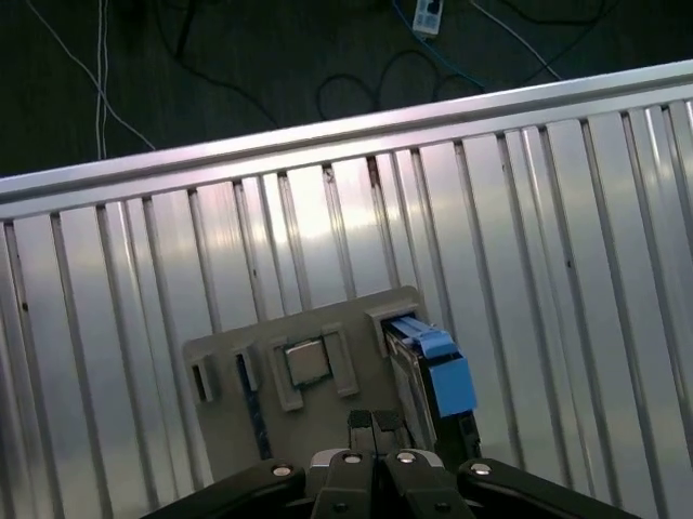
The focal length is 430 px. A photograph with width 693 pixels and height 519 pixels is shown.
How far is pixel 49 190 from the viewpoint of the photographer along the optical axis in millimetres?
371

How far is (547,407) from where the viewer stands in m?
0.380

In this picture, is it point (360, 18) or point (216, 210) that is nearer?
point (216, 210)

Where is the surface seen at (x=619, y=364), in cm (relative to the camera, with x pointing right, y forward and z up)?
(24.9, 38.4, -9.1)

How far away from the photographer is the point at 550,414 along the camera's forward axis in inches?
15.03

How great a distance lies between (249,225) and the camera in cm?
37.8

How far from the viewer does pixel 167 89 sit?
119.6 centimetres

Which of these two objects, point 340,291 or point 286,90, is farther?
point 286,90

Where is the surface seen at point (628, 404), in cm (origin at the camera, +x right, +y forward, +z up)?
(25.6, 38.3, -12.7)

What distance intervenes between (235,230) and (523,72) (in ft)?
3.935

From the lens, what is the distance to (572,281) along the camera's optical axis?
39.0cm

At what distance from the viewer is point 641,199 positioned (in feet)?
1.293

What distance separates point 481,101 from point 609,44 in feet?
3.999

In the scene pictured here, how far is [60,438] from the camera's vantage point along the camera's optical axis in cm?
36.4

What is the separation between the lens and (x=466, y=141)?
38.6 cm

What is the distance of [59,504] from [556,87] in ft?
1.872

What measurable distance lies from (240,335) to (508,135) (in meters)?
0.296

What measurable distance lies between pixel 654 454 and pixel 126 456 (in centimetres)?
46.8

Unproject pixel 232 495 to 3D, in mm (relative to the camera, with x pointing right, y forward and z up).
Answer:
(-26, 98, -53)

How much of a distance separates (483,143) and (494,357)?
192 mm

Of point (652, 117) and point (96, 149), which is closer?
point (652, 117)

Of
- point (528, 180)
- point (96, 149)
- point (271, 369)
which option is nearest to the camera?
point (271, 369)

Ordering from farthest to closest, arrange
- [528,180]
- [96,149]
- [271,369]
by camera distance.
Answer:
1. [96,149]
2. [528,180]
3. [271,369]
